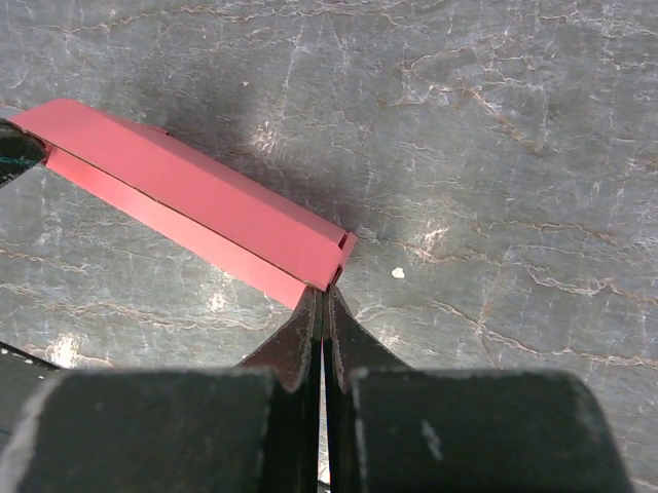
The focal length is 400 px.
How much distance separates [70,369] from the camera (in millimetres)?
272

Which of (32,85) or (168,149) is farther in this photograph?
(32,85)

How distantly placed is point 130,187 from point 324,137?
0.107 metres

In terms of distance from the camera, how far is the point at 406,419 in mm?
32

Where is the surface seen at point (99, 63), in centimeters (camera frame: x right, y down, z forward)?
(-13.2, -10.7, 23.0)

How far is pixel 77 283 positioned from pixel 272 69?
7.26 inches

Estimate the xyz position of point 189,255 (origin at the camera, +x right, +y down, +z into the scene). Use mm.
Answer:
(-84, 5, 244)

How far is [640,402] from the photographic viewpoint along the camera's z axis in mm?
225

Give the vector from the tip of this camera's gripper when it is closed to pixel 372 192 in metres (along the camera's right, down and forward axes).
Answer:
(0.027, -0.048, 0.074)

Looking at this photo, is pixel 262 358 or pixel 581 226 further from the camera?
pixel 581 226

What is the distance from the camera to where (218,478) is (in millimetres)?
29

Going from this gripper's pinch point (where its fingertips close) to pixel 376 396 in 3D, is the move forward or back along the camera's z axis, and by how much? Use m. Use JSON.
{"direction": "back", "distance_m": 0.116}

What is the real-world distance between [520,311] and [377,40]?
0.167 m

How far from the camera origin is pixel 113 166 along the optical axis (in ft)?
0.474

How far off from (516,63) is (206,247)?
177 mm

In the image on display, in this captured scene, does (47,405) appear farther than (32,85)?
No

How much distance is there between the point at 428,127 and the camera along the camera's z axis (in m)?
0.213

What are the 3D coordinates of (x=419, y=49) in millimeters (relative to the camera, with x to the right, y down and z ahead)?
(48, -102, 206)

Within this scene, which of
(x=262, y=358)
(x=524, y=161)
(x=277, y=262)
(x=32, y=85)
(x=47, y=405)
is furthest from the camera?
(x=32, y=85)

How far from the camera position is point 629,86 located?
0.197 metres

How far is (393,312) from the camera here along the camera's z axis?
234mm

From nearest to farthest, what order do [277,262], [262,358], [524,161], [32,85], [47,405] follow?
1. [47,405]
2. [262,358]
3. [277,262]
4. [524,161]
5. [32,85]

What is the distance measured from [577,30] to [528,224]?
3.84 inches

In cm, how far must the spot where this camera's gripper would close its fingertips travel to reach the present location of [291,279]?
1.4

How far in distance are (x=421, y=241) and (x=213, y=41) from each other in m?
0.159

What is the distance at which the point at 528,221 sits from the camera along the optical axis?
21.5 cm

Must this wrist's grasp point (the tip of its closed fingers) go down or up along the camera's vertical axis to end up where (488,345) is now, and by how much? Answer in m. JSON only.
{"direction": "down", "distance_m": 0.039}
